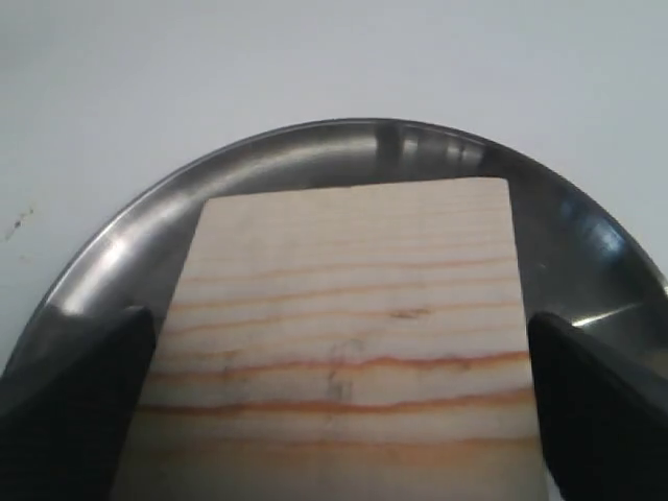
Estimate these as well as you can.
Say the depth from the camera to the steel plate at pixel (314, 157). ~24.6 cm
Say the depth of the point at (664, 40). ~26.4 cm
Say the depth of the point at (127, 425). ~10.6 cm
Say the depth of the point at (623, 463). ~8.3 cm
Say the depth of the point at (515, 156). ~22.3 cm
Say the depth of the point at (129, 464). ~9.4 cm
